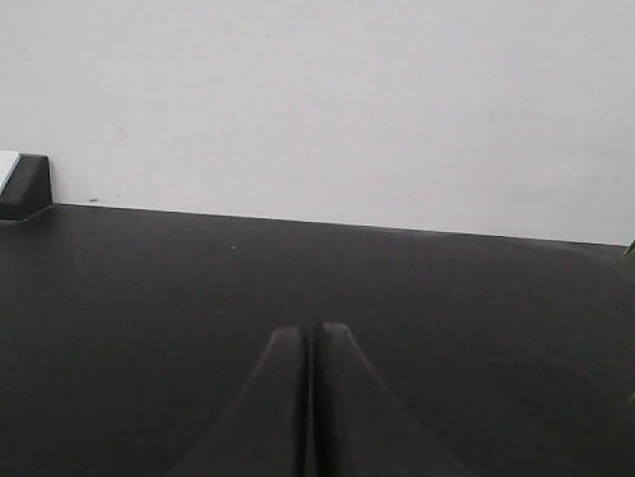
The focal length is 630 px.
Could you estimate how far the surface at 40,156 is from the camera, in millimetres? Estimated at 866 millimetres.
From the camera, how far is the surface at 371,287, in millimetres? 682 millimetres.
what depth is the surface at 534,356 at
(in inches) Roughly 22.4 inches from the viewpoint.
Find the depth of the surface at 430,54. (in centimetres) 80.0 centimetres or so.
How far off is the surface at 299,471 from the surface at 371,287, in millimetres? It comes to 608 millimetres.
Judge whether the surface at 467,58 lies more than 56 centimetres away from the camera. Yes.
